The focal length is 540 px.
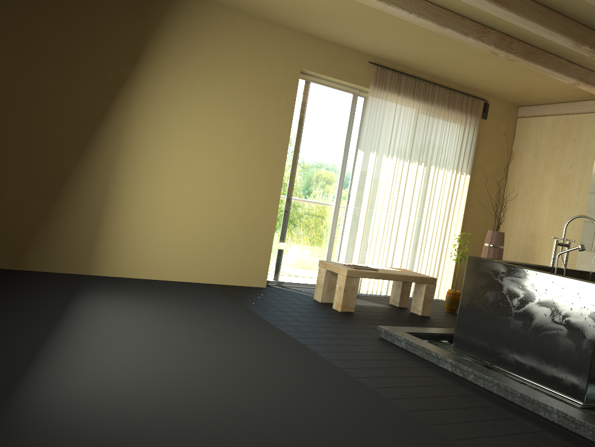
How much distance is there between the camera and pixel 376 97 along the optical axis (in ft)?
19.8

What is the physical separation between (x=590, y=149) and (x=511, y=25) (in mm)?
2515

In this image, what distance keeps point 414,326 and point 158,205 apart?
103 inches

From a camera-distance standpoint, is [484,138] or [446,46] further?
[484,138]

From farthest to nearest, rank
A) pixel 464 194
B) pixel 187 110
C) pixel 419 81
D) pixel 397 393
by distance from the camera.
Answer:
pixel 464 194 > pixel 419 81 > pixel 187 110 > pixel 397 393

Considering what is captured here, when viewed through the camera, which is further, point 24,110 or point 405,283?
point 405,283

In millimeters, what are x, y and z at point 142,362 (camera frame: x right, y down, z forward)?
(-801, 716, 2790)

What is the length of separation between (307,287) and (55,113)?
313cm

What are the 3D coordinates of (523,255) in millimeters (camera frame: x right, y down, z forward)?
(2854, 407, 6826)

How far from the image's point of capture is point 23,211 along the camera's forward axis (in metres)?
4.52

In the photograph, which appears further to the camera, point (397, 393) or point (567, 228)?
point (567, 228)

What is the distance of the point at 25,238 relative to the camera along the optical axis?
4.55 metres

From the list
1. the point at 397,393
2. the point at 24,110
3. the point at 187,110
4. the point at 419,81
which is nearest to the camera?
the point at 397,393

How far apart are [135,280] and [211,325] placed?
1.47 meters

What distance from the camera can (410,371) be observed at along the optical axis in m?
3.42

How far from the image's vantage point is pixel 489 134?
22.8 ft

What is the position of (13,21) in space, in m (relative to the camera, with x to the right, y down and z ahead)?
(-2.29, -1.62, 4.34)

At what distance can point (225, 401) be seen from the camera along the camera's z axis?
246 centimetres

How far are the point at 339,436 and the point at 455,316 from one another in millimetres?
3832

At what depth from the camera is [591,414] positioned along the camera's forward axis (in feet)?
10.1

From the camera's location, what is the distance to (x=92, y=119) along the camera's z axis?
4695 millimetres

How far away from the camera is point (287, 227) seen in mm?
5917

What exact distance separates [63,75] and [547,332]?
4.20 metres
